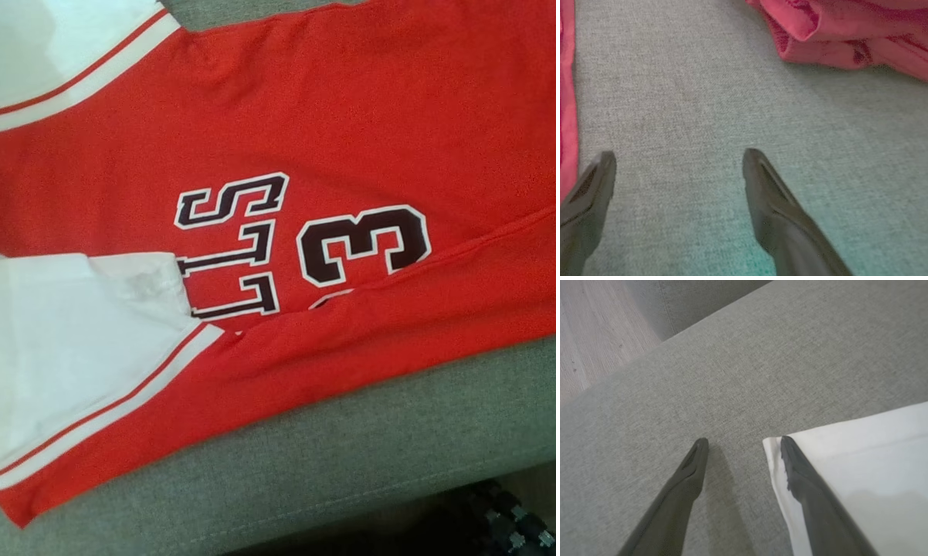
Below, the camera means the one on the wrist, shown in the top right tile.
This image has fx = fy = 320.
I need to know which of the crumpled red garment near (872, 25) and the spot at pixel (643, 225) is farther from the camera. the crumpled red garment near (872, 25)
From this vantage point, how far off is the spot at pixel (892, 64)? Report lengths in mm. ~172 mm
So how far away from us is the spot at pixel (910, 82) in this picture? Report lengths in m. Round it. ~0.18 m
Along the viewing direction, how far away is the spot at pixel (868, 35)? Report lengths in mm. ~155 mm
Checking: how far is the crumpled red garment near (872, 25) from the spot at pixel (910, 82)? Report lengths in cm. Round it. ~4 cm
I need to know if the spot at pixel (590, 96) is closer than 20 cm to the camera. yes
